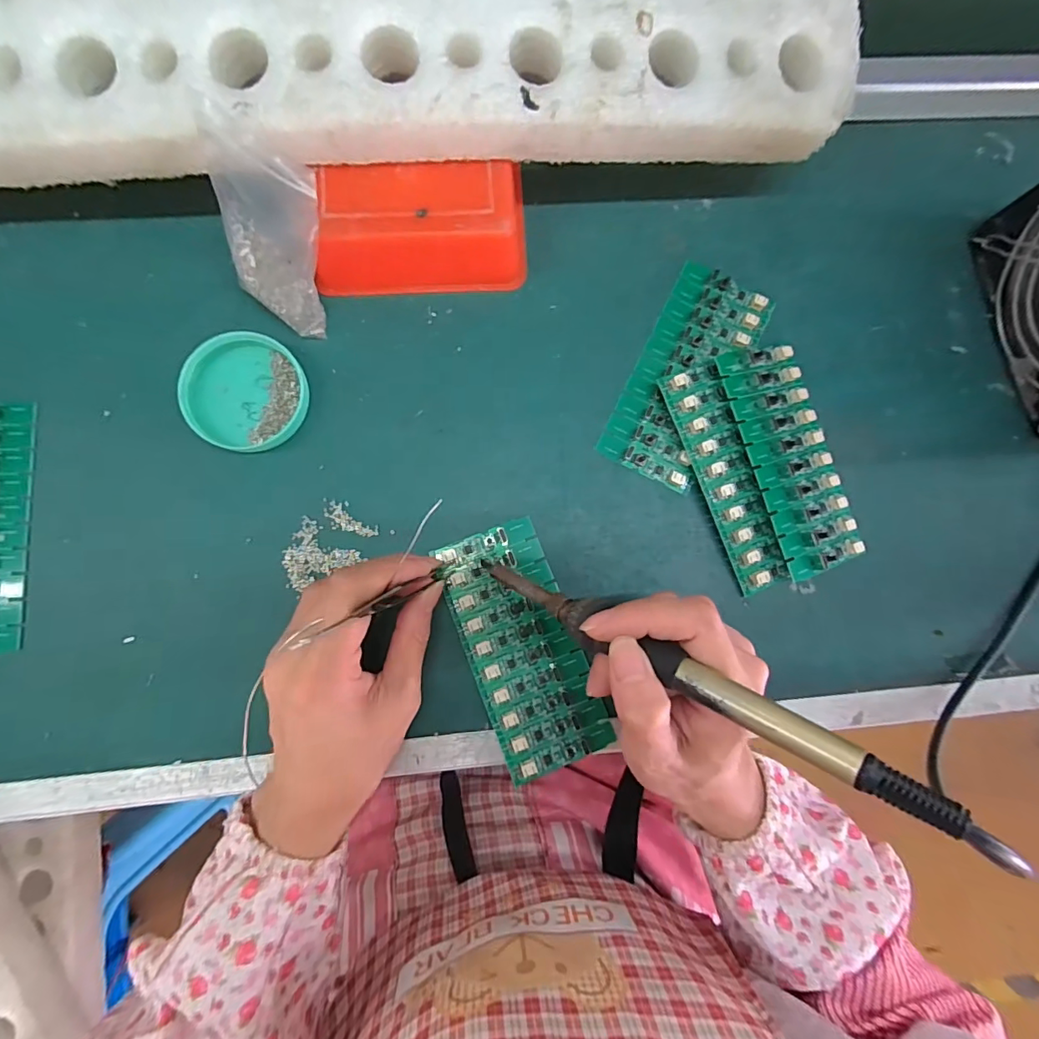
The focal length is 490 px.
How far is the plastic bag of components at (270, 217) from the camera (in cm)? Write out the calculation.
Opposite edges: (197, 97), (323, 337)
True span ≈ 14.1 cm
Apparent span = √((323 - 197)² + (337 - 97)²) = 271 px
Depth = focal length × true span / apparent span = 490 × 14.1 / 271 = 25.5 cm
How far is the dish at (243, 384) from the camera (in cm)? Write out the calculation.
Opposite edges: (176, 392), (310, 392)
True span ≈ 7.7 cm
Apparent span = 310 - 176 = 134 px
Depth = focal length × true span / apparent span = 490 × 7.7 / 134 = 28.2 cm
